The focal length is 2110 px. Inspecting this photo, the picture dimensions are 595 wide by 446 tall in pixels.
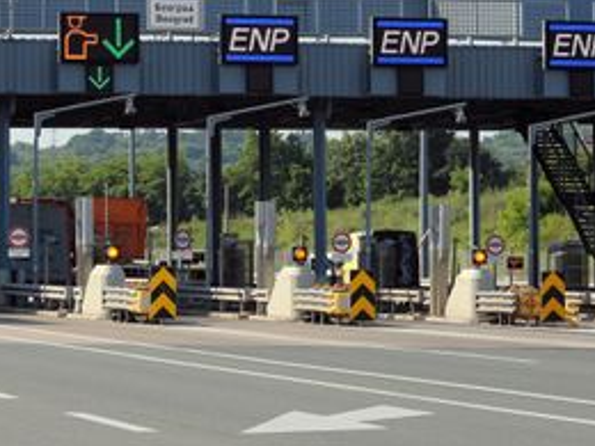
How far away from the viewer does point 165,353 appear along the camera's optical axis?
32.6 meters

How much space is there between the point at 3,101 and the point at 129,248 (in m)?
18.2

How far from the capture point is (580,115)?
63.7 metres

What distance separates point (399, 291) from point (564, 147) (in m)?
11.9

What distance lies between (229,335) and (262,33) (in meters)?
15.6

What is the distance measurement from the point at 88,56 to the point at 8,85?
2.88m

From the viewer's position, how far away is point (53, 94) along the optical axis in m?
55.6

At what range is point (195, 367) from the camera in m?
28.6

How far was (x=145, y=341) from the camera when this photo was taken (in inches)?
1456

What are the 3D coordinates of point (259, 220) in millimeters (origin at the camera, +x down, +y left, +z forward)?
(-60, 974, 54495)

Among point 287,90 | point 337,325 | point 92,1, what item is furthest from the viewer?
point 92,1

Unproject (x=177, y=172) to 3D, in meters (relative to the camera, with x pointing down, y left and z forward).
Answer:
(-1.68, 4.01, 70.51)

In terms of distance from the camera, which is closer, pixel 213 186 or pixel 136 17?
pixel 136 17

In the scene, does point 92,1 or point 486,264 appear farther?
point 92,1

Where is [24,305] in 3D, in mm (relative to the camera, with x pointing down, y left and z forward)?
(2348, 7776, 59944)

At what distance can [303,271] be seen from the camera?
5002 centimetres

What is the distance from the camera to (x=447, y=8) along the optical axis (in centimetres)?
6288

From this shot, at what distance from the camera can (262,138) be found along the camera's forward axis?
219 feet

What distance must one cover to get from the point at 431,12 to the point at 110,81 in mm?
16843

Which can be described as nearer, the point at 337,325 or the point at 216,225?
the point at 337,325

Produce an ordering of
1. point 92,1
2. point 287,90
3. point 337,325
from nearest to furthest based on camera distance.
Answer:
point 337,325, point 287,90, point 92,1

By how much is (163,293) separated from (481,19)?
16455mm

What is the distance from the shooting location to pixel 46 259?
66.5 metres
